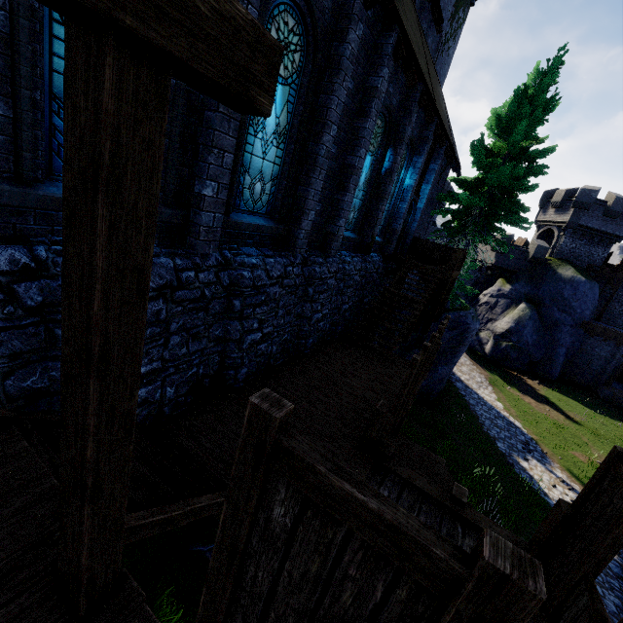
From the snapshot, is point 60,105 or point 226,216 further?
point 226,216

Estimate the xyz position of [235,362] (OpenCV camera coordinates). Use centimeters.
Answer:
(-167, 111, 679)

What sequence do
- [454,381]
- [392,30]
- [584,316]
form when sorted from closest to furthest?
[392,30]
[454,381]
[584,316]

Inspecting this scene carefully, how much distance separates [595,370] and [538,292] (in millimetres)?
8634

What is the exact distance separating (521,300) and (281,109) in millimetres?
32677

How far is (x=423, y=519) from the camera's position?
514 cm

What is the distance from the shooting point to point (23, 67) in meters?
3.07

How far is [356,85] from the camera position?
800 centimetres

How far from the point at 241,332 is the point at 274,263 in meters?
1.74

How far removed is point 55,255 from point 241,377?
4161mm

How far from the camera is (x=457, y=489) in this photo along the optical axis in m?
5.62

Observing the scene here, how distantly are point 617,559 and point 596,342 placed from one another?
923 inches

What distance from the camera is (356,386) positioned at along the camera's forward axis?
837 centimetres

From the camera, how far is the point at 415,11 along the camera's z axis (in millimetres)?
11750

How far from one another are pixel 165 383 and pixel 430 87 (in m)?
13.4

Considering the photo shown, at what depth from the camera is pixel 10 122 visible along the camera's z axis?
3209mm

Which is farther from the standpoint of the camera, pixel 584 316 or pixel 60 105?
pixel 584 316

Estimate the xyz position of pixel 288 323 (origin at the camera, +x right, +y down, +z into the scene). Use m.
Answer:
(-0.62, 0.33, 8.50)

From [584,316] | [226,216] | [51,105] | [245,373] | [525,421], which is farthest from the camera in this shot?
[584,316]

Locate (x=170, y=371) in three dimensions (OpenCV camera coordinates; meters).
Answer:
(-2.44, 1.04, 5.41)

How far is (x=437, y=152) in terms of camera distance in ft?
51.4

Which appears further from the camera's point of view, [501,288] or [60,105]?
[501,288]

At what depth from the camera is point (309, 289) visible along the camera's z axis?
884 cm
